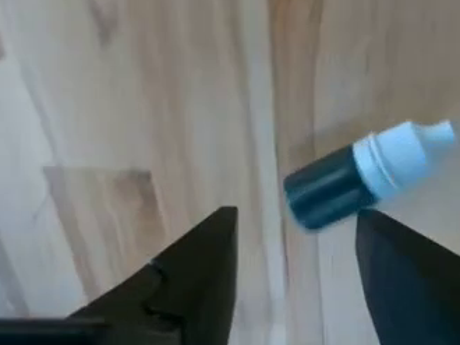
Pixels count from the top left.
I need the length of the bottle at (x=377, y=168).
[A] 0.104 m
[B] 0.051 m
[B] 0.051 m

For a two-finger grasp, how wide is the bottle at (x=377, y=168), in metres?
0.019 m

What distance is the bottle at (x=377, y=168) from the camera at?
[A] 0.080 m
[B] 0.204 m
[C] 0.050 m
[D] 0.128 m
[D] 0.128 m

